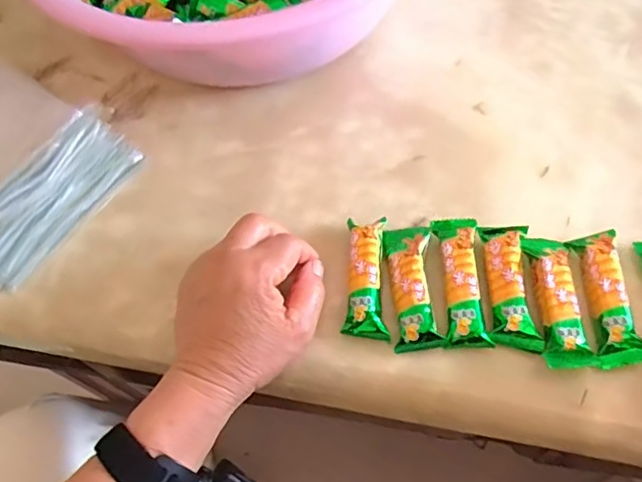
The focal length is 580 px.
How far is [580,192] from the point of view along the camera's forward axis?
414 mm

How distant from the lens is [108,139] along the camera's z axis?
44.8 cm

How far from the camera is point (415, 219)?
0.420 metres

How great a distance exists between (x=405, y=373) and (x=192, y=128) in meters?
0.258

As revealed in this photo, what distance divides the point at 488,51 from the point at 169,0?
26.0cm

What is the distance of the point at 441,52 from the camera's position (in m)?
0.494

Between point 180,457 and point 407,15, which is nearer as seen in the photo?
point 180,457

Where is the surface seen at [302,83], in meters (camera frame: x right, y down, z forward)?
(-0.015, -0.129, 0.485)

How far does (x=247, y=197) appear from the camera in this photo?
0.442 meters

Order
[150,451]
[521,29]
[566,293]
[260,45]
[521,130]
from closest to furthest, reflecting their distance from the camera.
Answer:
[150,451] < [566,293] < [260,45] < [521,130] < [521,29]

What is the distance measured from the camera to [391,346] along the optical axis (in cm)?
36.8

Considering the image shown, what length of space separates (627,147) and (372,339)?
0.793ft

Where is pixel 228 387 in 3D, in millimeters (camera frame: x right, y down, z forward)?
(-54, 85, 339)

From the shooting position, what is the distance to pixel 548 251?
0.381m

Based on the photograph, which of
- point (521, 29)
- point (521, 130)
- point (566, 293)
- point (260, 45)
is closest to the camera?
point (566, 293)

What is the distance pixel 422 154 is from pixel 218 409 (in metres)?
0.239

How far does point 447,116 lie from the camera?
463 mm

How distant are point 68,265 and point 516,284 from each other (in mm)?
311

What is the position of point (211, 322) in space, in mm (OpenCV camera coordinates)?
(-65, 48, 347)

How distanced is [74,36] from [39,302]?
0.812ft

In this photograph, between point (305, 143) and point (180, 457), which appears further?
point (305, 143)

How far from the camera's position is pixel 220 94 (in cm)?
48.2

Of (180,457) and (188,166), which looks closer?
(180,457)
